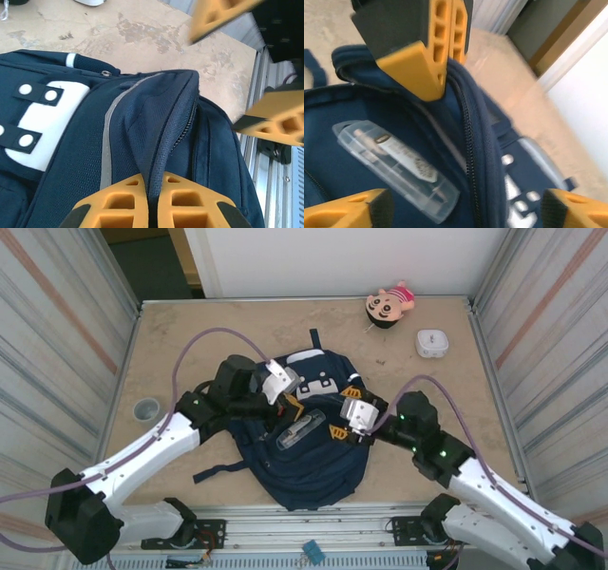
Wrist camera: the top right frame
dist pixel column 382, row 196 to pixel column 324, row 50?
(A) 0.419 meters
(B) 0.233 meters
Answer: (A) 0.419 meters
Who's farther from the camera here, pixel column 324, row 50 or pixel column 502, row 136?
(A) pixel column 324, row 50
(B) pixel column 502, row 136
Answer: (A) pixel column 324, row 50
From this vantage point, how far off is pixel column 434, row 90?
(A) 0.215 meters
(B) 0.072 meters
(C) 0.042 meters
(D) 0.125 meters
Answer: (D) 0.125 meters
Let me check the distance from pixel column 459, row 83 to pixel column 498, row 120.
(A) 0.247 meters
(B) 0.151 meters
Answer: (A) 0.247 meters
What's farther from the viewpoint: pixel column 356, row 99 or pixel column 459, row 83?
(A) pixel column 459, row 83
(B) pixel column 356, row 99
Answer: (B) pixel column 356, row 99
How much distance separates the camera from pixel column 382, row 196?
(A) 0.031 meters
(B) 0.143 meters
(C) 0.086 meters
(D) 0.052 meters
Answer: (C) 0.086 meters
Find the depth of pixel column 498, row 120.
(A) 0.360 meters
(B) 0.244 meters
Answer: (A) 0.360 meters
